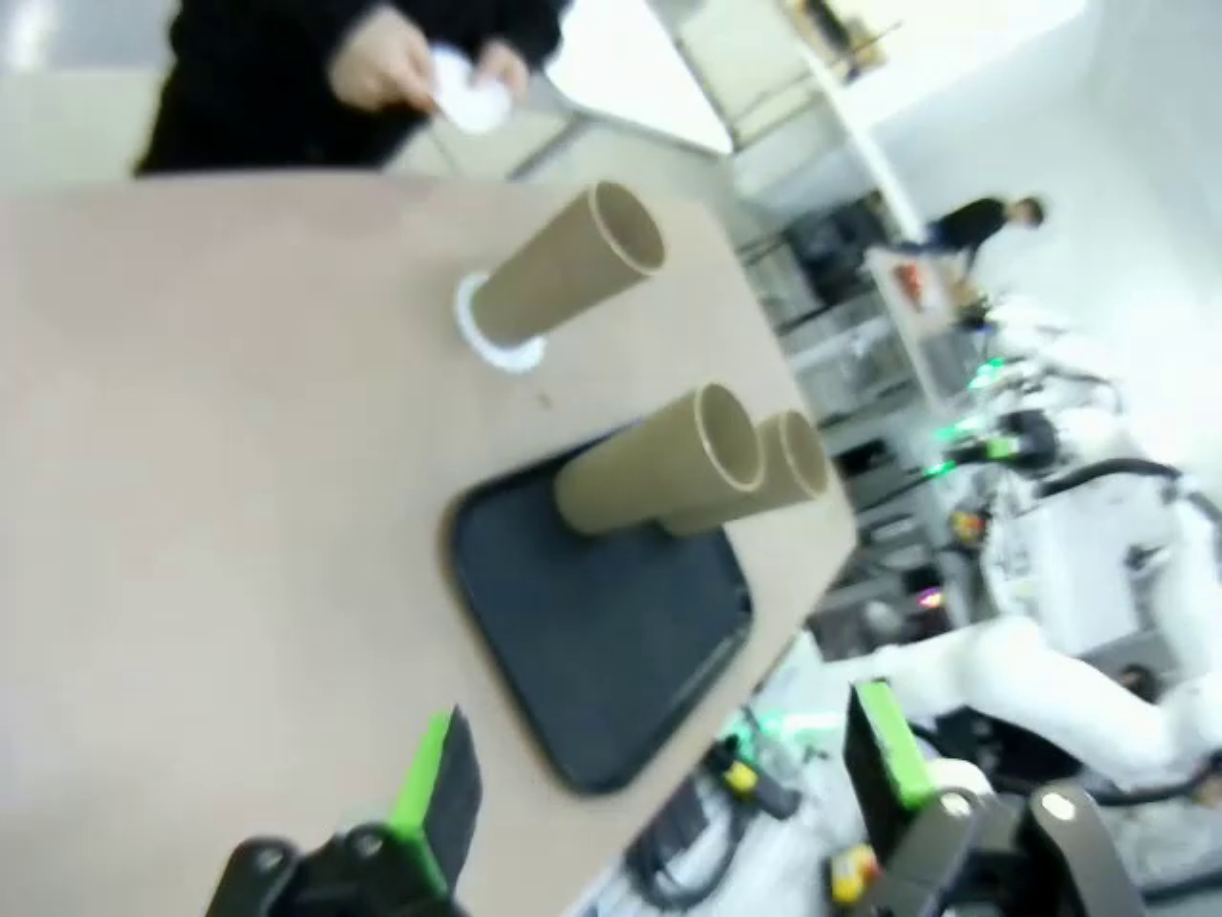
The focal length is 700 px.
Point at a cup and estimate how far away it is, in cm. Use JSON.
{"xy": [694, 453], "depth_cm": 48.0}
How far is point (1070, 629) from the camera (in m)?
1.899
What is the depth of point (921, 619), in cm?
276.1
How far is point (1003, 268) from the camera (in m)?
4.002
